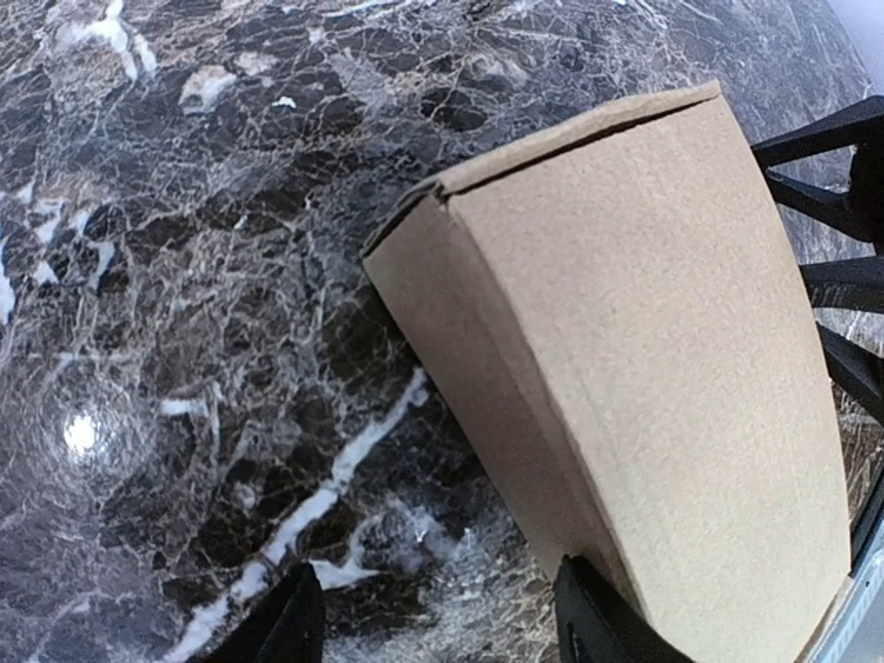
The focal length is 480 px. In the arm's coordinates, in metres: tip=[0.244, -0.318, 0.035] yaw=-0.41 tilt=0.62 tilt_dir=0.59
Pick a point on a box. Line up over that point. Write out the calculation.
Box: pixel (590, 283)
Spot straight below the gripper: (409, 552)
Gap right in the image ≈ 0.014 m
Gap up in the image ≈ 0.060 m
Image right, in the arm's axes = (cos(yaw), sin(yaw)) = (cos(-0.41), sin(-0.41)) = (0.917, -0.399)
Image up, in the arm's axes = (-sin(yaw), cos(yaw)) = (0.399, 0.917)
Move = gap right × image right + gap up × image up = 0.014 × (0.917, -0.399) + 0.060 × (0.399, 0.917) = (0.037, 0.049) m
Target = tip + move = (0.244, -0.318) + (0.037, 0.049) = (0.281, -0.269) m
Length of the move = √(0.037² + 0.049²) = 0.061 m
Lined up before the move (within 0.02 m)? 0.061 ≥ 0.02, so no
